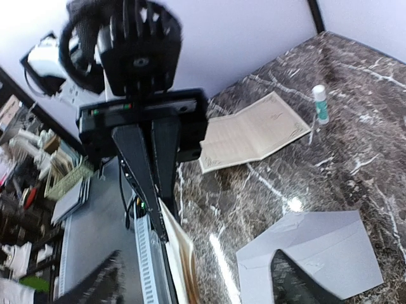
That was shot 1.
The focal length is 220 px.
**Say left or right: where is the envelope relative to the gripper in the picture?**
right

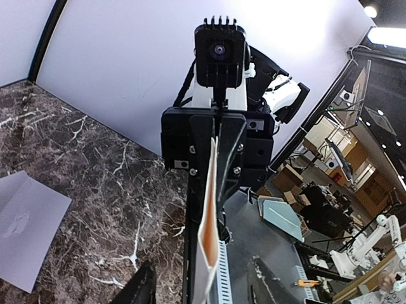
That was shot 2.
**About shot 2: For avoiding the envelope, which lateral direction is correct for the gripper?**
right

